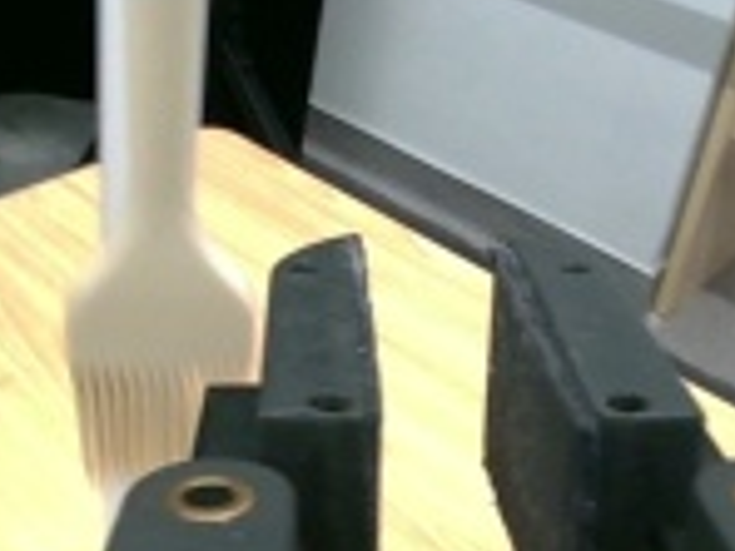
farther from lens, the spot at (518, 91) or the brush: The spot at (518, 91).
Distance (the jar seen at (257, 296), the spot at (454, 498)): Can't see any jar.
